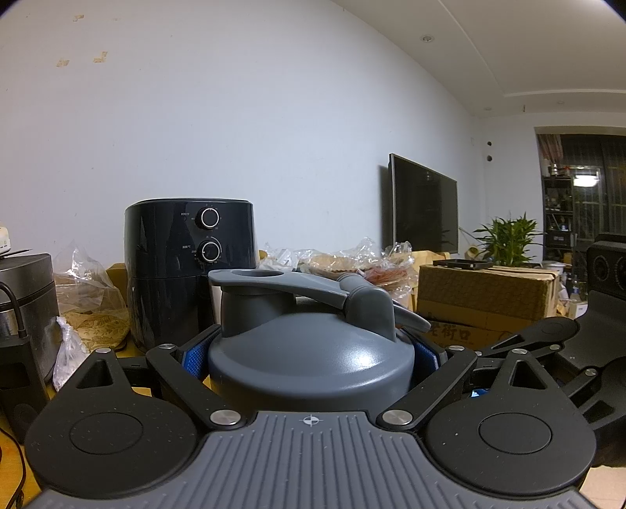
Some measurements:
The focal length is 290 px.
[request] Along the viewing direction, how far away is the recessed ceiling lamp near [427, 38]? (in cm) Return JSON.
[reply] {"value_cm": 148.5}
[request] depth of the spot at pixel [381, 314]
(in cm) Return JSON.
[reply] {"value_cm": 10.3}
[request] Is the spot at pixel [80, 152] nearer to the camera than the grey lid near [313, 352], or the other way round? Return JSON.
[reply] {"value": "grey lid near [313, 352]"}
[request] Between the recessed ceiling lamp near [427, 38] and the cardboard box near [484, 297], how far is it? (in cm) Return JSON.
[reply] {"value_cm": 205.8}
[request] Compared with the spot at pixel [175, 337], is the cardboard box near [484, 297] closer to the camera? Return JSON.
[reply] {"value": true}
